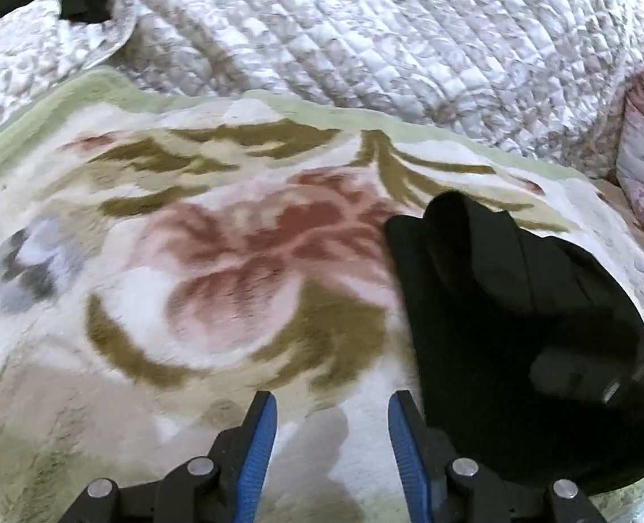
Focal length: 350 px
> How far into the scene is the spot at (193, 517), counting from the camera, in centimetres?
Roughly 5.4 centimetres.
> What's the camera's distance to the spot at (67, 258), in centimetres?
It's roughly 16.0 centimetres from the lens.
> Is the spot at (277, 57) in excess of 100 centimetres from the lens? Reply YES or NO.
NO
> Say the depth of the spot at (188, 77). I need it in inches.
It's roughly 16.3 inches from the lens.
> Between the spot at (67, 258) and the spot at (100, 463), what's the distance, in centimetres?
Best guess: 11.5 centimetres.
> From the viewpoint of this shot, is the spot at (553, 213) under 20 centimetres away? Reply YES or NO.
NO
